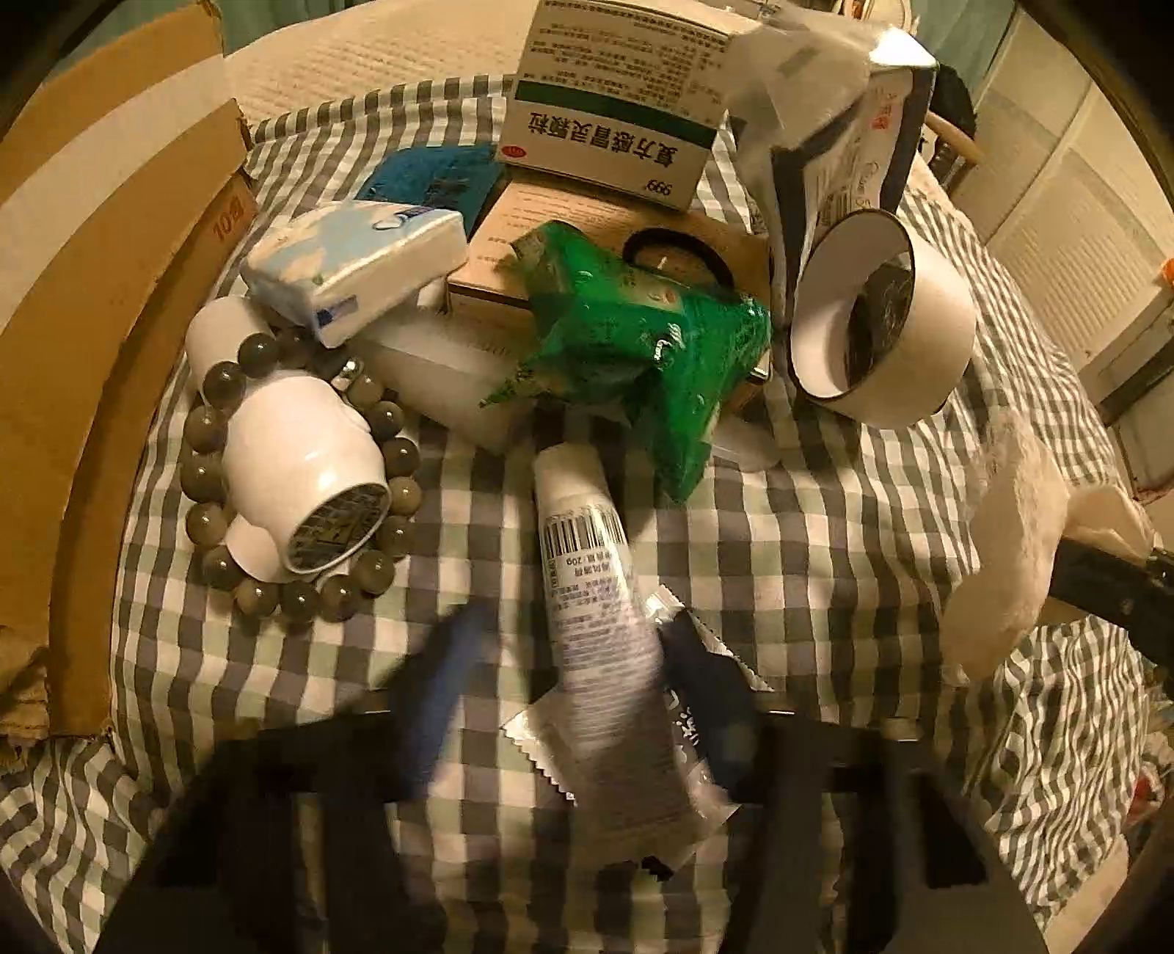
The green foil packet remains still. In the picture, must the cardboard box seen at (x=637, y=124) travel down or up to get to it?
Answer:
down
Does the tube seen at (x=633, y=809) exceed the width that fits between gripper fingers opened to 50 millimeters? True or false?
Answer:
false
Vertically in the frame, which direction is the green foil packet from the tube: down or up?
Answer:
up
